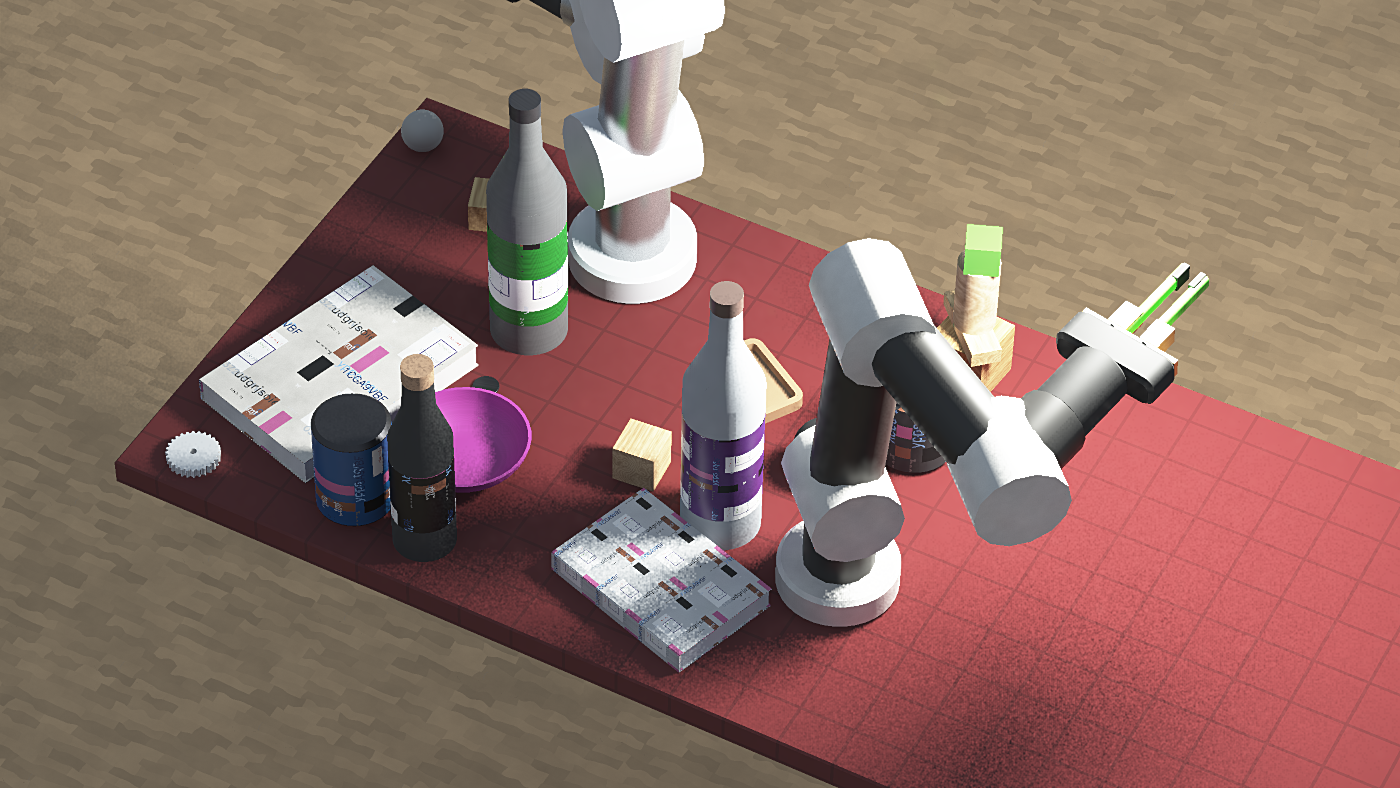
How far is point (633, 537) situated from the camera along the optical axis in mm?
4044

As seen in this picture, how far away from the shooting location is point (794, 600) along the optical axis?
400.0 cm

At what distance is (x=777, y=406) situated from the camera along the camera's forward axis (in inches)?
164.44

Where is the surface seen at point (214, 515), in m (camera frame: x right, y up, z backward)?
(-0.455, -0.114, -4.110)

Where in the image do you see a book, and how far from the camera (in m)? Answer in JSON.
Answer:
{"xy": [332, 364], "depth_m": 4.184}

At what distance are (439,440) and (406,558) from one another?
0.511 ft

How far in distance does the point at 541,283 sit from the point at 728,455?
308 mm

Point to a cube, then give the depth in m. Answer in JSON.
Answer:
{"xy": [641, 454], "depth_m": 4.092}

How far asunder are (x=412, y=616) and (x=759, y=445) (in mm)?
1237

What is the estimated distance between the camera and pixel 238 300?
5.498 meters

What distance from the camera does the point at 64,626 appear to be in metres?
5.126

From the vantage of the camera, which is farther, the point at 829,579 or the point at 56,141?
the point at 56,141

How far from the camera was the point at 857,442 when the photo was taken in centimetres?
385.9

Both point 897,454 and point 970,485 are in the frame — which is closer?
point 970,485

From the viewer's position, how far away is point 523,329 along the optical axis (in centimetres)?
421.0

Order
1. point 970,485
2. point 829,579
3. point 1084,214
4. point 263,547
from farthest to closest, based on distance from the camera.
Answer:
1. point 1084,214
2. point 263,547
3. point 829,579
4. point 970,485

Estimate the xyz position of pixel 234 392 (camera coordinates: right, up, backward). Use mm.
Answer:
(-442, 1, -4157)

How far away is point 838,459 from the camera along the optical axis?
3.877 metres

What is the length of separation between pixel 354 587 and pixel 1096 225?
3.639ft
